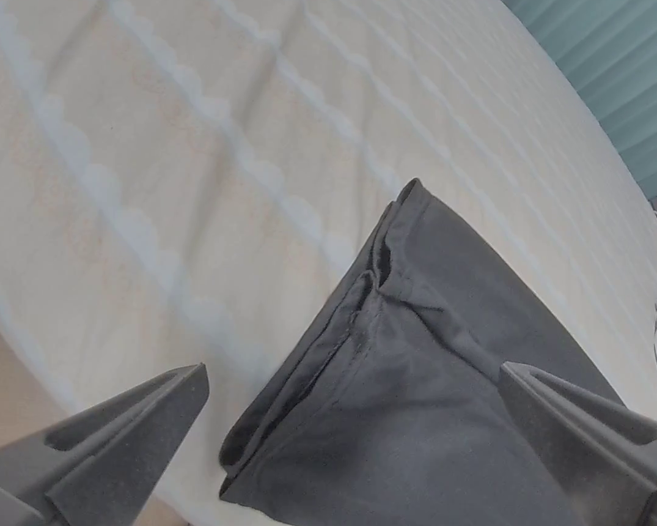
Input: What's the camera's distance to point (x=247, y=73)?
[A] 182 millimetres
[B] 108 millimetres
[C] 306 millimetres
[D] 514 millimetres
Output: A
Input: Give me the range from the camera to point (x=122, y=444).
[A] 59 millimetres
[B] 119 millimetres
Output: A
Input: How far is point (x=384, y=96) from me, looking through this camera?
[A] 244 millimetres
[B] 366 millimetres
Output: A
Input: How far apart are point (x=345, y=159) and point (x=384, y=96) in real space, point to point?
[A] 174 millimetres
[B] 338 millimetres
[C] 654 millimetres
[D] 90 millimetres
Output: D
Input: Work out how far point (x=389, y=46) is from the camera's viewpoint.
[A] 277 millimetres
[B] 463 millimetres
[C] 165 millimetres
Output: A
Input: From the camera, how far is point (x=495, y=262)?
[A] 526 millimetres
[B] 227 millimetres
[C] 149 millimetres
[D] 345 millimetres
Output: B
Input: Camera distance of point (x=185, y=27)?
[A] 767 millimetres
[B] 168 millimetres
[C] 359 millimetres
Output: B
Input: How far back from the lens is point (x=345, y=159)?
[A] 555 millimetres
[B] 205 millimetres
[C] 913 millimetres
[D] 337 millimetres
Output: B
